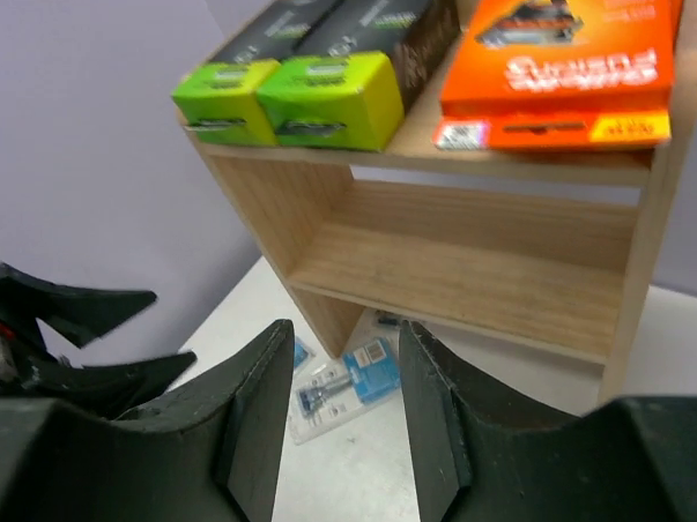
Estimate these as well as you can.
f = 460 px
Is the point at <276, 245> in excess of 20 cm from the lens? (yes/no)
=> Yes.
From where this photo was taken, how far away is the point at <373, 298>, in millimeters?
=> It's 527 mm away.
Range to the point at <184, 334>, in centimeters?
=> About 91.2 cm from the camera.
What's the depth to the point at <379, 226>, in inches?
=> The camera is 23.7 in from the point at <379, 226>.
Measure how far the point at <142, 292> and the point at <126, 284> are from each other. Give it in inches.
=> Close to 17.2 in.
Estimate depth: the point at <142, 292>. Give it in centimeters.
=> I'd say 40.0 cm.
